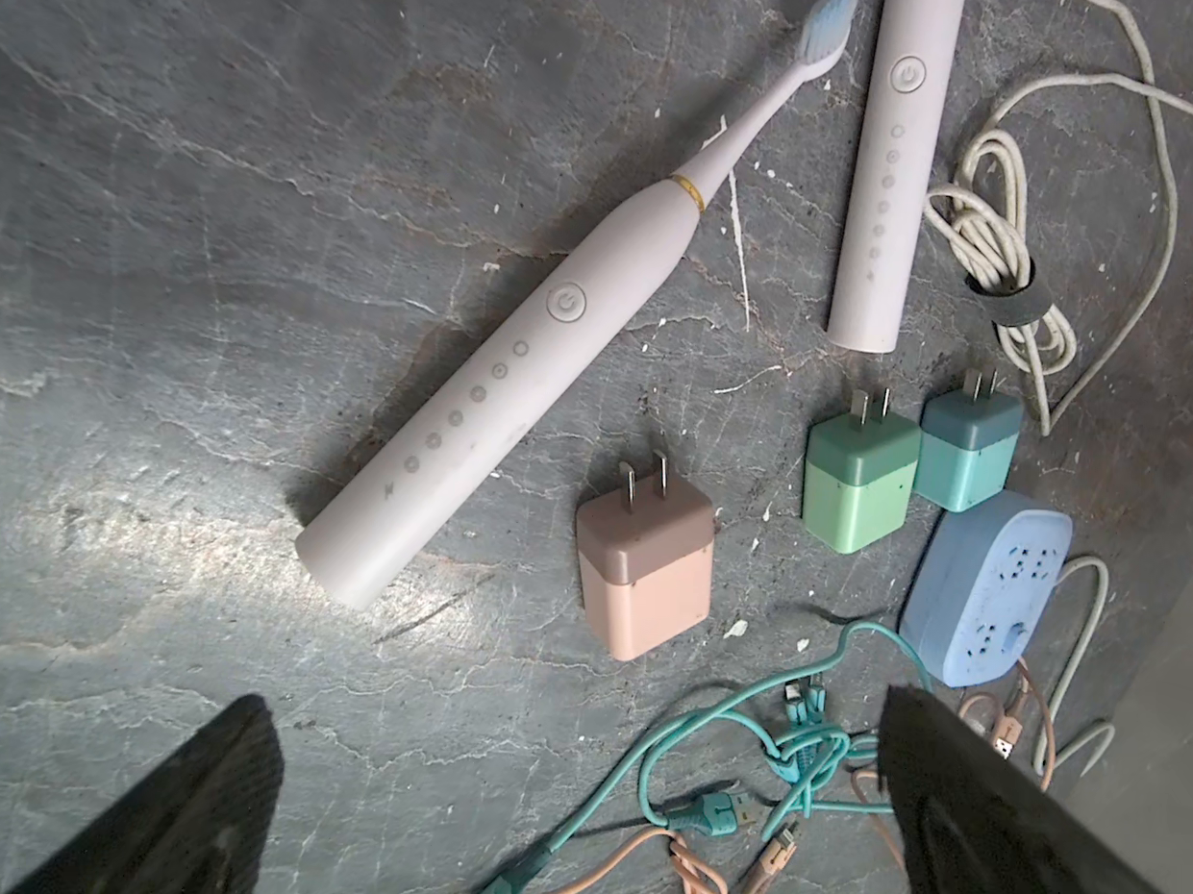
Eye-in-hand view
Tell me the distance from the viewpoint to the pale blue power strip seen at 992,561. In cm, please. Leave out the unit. 32.0
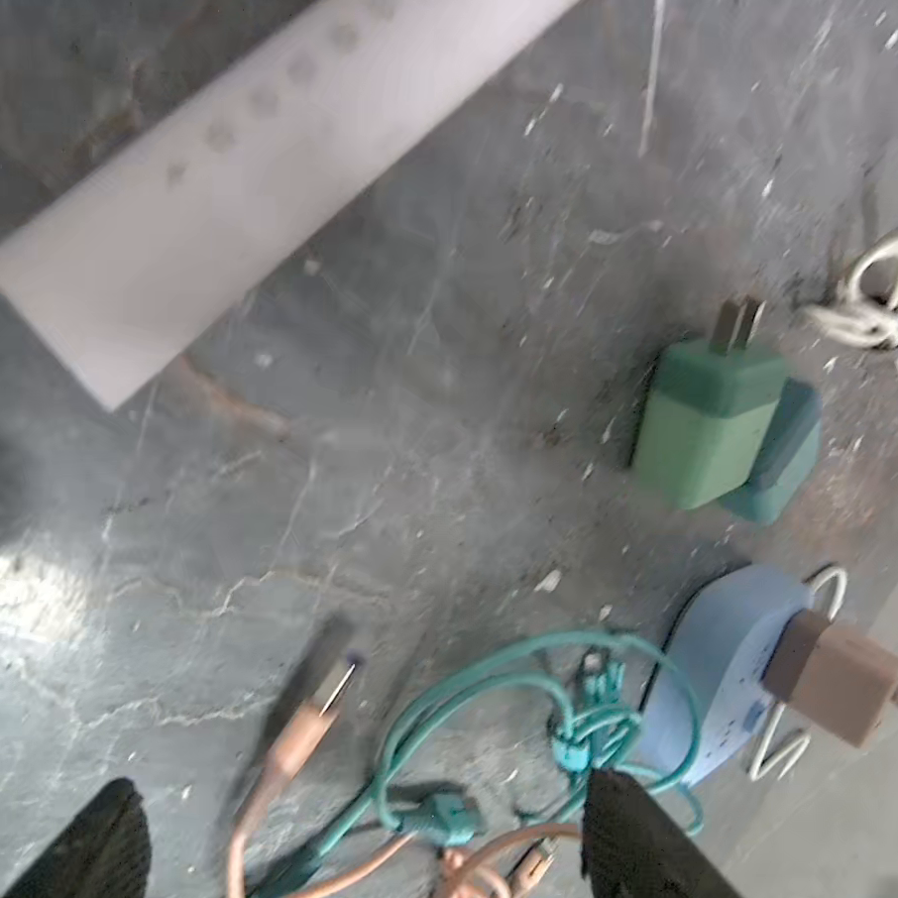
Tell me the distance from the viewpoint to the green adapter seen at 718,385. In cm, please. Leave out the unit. 20.1
